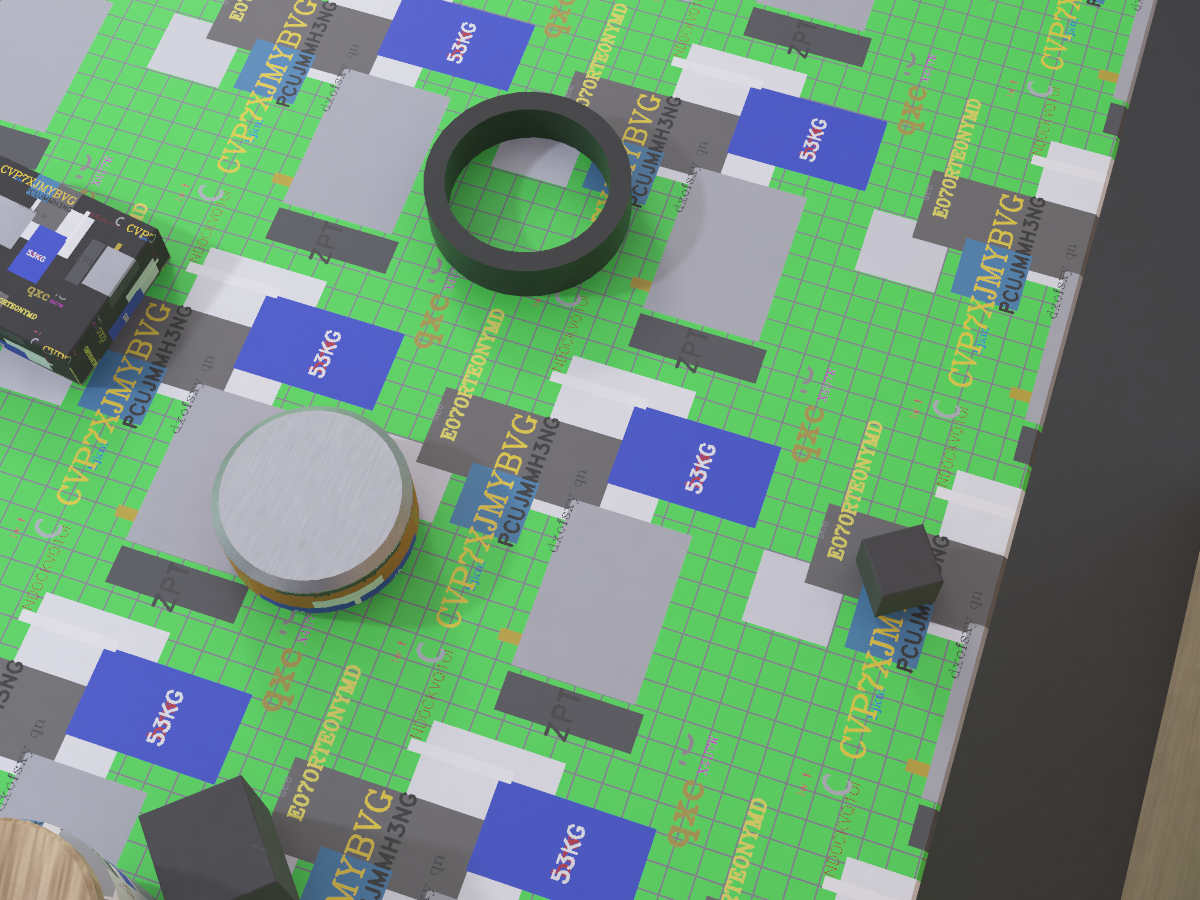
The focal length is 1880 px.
Q1. camera to the cube at (899, 570) distance pls
Reply in plain English.
A1. Seen from the camera, the cube at (899, 570) lies at a depth of 780 mm.

Q2. Checking: how far is the can at (315, 509) from my camera right now? Reply in plain English.
A2. In camera coordinates, the can at (315, 509) has a depth of 785 mm.

Q3. Is pixel (1130, 850) further away from the camera than pixel (536, 263)?
A3. Yep.

